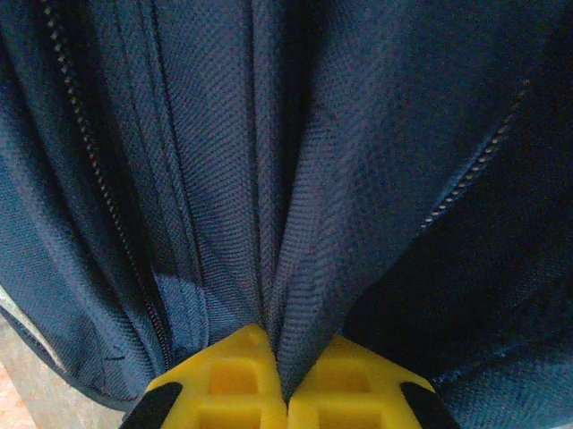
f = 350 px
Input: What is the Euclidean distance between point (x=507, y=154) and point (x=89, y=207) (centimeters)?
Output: Roughly 9.7 centimeters in a straight line.
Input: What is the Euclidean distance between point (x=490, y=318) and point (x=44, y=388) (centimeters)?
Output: Roughly 63.5 centimeters in a straight line.
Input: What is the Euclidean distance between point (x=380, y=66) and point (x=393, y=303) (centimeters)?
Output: Roughly 5.8 centimeters in a straight line.
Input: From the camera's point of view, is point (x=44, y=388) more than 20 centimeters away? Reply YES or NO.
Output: YES
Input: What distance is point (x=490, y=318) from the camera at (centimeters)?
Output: Approximately 7.9 centimeters.
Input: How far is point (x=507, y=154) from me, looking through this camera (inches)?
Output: Its depth is about 2.7 inches.
